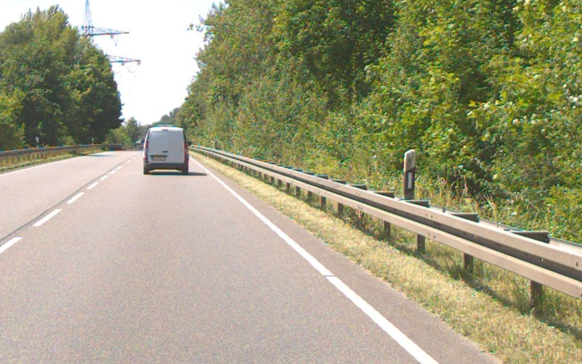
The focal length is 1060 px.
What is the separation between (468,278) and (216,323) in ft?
9.83

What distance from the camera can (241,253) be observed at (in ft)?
44.4

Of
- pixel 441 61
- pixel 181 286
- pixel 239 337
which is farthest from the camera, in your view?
pixel 441 61

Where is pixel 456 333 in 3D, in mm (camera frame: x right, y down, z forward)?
(1279, 1119, 8422)

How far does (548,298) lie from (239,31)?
1922 inches

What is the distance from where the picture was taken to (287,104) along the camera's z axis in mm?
50296

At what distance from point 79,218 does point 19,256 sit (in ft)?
19.7

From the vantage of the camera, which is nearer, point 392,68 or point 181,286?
point 181,286

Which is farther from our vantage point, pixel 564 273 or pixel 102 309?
pixel 102 309

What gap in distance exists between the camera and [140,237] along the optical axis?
1560cm

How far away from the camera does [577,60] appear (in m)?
11.8

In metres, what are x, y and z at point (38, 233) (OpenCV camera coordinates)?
(-3.89, 0.77, 16.08)

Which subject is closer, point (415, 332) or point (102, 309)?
point (415, 332)

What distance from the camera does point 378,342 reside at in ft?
26.2

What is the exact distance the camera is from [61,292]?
10.3m

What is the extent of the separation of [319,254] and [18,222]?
21.9ft

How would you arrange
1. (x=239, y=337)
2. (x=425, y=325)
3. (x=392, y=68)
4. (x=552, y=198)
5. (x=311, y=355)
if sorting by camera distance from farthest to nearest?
(x=392, y=68) > (x=552, y=198) > (x=425, y=325) > (x=239, y=337) > (x=311, y=355)

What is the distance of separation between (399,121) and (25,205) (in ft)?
30.0

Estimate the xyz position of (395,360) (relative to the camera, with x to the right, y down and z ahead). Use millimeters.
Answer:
(705, 1162, 7401)

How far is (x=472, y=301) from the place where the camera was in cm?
951

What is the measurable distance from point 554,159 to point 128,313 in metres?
9.40

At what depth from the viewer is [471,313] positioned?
8966 millimetres

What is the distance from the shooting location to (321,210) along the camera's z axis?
64.3 ft
